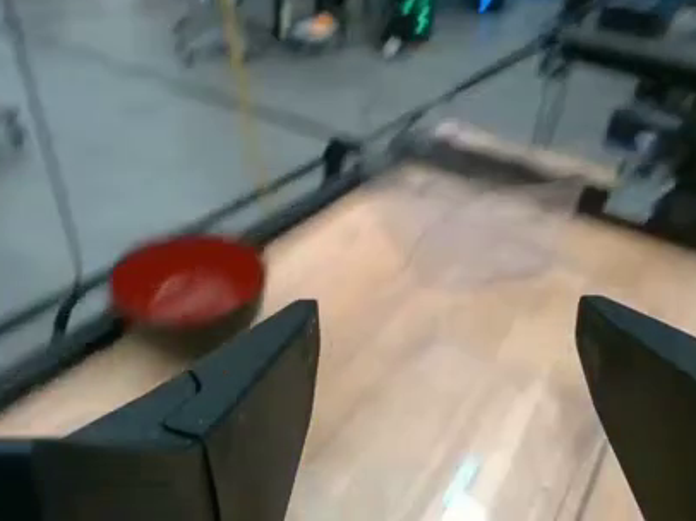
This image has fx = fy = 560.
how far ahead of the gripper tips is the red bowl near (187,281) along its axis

About 29.7 cm along the axis.

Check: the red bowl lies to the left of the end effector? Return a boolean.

true

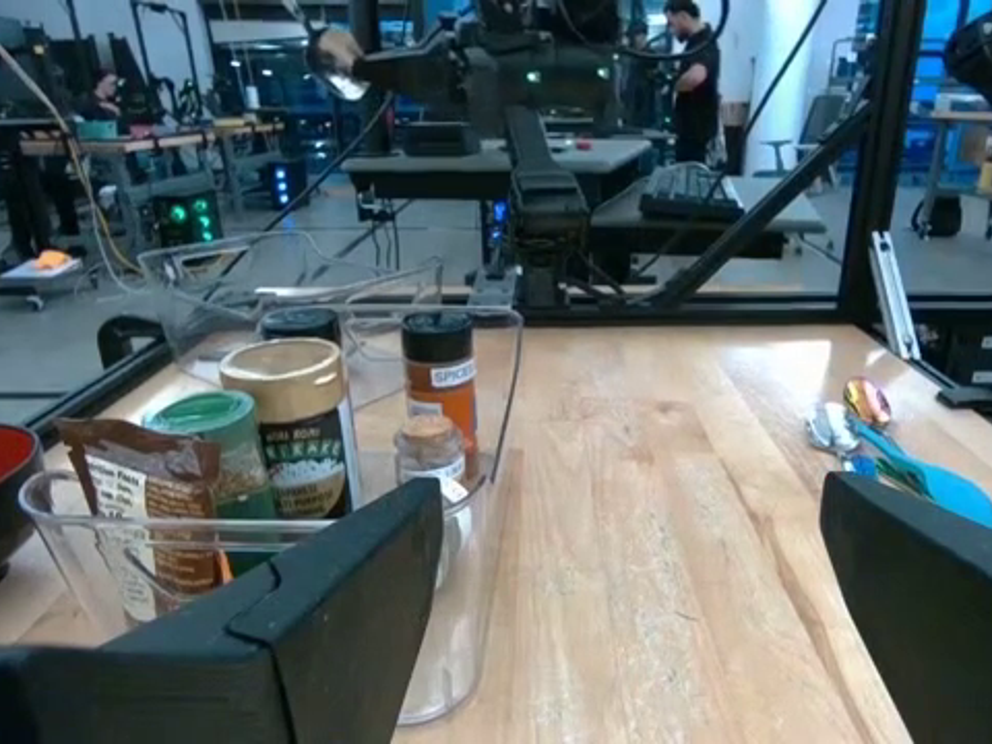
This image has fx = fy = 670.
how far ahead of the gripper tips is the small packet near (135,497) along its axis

About 12.2 cm along the axis.

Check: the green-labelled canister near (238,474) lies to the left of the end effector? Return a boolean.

true

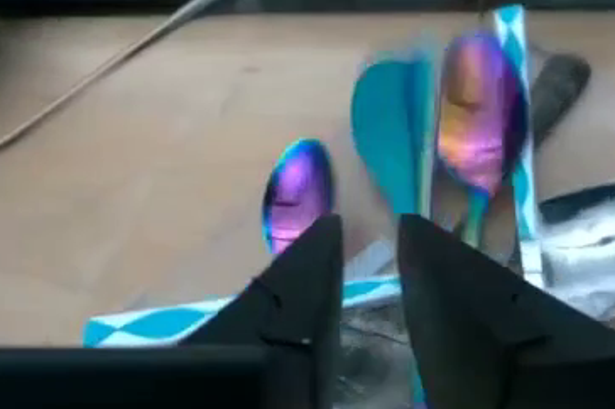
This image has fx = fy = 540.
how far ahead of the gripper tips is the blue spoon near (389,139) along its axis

About 6.9 cm along the axis.

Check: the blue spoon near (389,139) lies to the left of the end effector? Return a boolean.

false

